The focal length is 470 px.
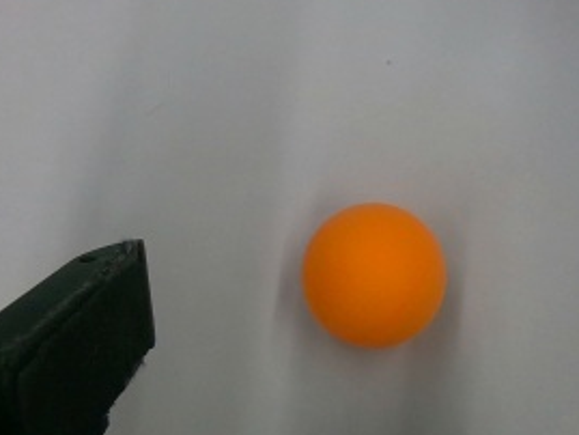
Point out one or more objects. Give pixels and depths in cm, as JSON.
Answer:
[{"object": "ball", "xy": [375, 276], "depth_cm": 11.4}]

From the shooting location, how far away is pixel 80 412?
6.8 centimetres

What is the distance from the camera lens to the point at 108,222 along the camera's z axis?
175mm

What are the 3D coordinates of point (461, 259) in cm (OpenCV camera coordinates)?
(5.6, 1.4, 14.7)

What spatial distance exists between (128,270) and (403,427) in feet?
0.336

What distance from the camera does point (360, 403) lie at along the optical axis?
0.145m

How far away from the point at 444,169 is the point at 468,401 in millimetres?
75

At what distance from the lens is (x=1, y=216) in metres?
0.184

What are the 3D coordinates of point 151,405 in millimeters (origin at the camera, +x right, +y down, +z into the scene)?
(-45, 62, 158)

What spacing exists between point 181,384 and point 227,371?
16mm

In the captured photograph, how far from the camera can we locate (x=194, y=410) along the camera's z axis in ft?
0.507

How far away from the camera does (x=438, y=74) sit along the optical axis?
0.161 m

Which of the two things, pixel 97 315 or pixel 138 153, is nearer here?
pixel 97 315

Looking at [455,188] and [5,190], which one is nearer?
[455,188]

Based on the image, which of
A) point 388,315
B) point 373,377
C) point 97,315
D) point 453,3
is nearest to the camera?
point 97,315

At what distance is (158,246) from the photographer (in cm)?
16.9

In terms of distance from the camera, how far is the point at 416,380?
0.468ft

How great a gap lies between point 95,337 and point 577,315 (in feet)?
0.445
